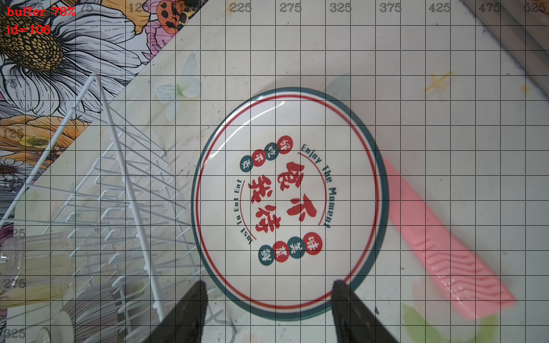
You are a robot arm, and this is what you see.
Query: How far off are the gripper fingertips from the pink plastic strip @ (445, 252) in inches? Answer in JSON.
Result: {"estimate_in": 5.6}
